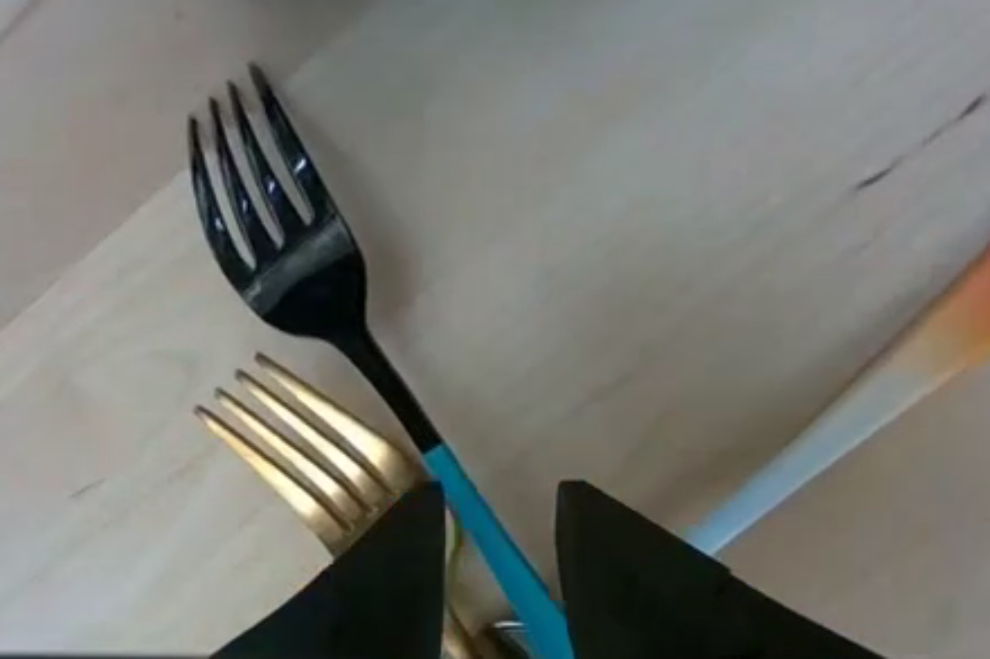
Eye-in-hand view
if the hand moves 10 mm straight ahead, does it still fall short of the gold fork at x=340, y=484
yes
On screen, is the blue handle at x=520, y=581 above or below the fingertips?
In the photo, the blue handle at x=520, y=581 is below the fingertips.
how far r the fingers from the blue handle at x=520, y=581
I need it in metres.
Close to 0.021 m.
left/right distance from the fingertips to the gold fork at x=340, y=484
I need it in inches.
Best guess: 1.0 in left.
